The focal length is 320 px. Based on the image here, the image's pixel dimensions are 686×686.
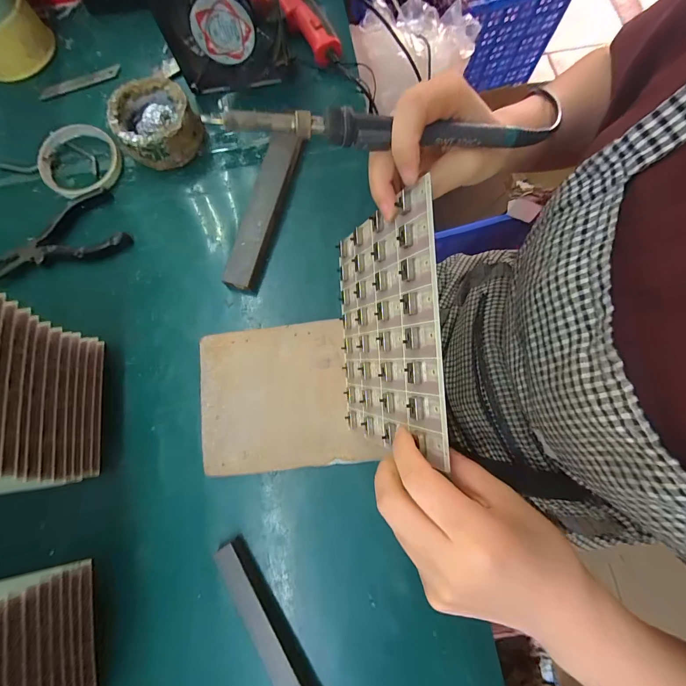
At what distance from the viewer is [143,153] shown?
34.1 cm

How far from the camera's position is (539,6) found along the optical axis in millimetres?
852

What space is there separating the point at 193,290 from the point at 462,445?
0.34 m

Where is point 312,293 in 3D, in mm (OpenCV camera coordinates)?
(-32, -52, 339)

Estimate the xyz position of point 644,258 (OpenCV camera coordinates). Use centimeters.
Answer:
(14.8, -4.2, 15.9)

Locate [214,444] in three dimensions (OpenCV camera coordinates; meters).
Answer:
(-0.116, 0.091, 0.290)

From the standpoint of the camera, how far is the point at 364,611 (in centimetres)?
26.6

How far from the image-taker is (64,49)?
39.7 centimetres

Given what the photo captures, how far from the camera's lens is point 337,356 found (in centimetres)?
30.5

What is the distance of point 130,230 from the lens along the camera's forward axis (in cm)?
34.9

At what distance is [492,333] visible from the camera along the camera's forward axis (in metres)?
0.34

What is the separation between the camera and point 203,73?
35.8cm

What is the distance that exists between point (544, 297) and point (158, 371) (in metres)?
0.33

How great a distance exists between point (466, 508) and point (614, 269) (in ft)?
0.46

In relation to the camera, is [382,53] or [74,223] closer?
[74,223]

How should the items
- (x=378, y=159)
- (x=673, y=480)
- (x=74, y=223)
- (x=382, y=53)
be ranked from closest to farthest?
(x=673, y=480) → (x=378, y=159) → (x=74, y=223) → (x=382, y=53)

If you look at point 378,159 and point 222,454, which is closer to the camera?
point 378,159

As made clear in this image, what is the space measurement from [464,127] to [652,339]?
0.501 feet

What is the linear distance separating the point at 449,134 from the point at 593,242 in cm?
10.3

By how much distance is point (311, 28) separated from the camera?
1.221 ft

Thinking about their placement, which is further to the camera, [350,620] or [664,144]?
[350,620]

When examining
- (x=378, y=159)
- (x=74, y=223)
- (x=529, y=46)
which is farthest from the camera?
(x=529, y=46)

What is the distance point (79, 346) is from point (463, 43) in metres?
0.85
